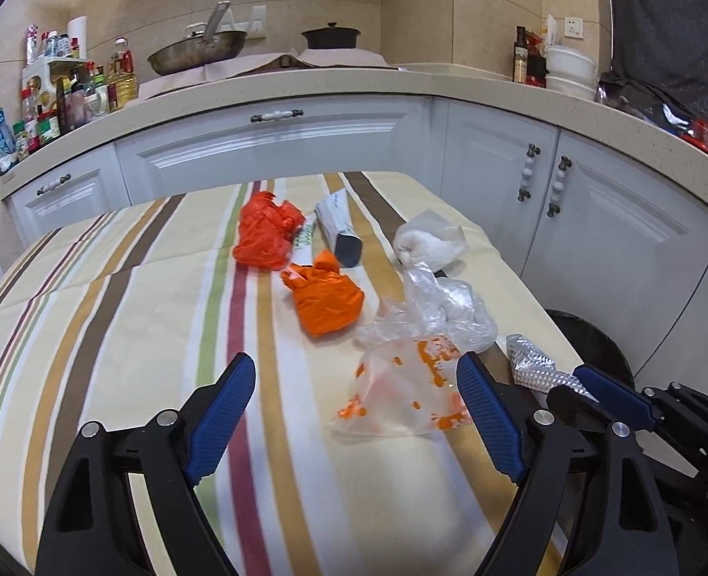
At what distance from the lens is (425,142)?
2.439 feet

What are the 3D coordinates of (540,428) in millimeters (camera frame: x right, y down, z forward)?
(51, 39, 64)

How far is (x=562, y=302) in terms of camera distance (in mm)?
484

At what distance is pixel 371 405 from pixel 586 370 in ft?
0.378

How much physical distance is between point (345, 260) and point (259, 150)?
50.8cm

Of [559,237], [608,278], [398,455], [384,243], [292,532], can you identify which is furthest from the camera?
[559,237]

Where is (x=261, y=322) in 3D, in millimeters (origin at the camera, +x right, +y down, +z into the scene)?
(-62, 23, 195)

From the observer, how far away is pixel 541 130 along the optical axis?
41.2cm

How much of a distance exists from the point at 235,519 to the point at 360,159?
752mm

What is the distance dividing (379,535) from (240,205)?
14.46 inches

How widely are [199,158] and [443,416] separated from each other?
2.216 ft

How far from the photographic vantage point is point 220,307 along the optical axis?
0.206 m

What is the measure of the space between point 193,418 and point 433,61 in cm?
105.4

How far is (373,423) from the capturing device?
13.3cm

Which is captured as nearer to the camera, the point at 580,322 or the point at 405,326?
the point at 405,326

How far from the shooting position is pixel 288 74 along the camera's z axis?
1.659 ft

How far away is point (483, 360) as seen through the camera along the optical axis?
0.547 ft

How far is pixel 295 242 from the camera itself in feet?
0.831

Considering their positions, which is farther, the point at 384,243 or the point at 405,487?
the point at 384,243

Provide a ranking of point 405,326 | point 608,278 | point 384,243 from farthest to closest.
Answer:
point 608,278, point 384,243, point 405,326

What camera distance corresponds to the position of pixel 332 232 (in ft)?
0.772

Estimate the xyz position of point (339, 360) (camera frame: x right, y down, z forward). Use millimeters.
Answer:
(-9, 42, 171)

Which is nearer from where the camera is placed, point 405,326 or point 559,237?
point 405,326
